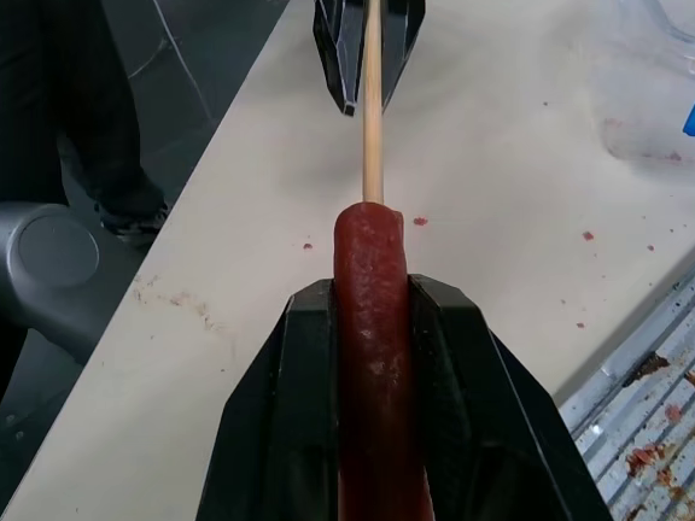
Q1. With point (235, 409) as zero, what's the depth of point (94, 174), in centimetres? Format: JSON
A1. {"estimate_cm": 85.4}

Q2. Where in the image do you see the sausage, and how far from the camera (in centimetres)? Format: JSON
A2. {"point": [373, 327], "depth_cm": 8.4}

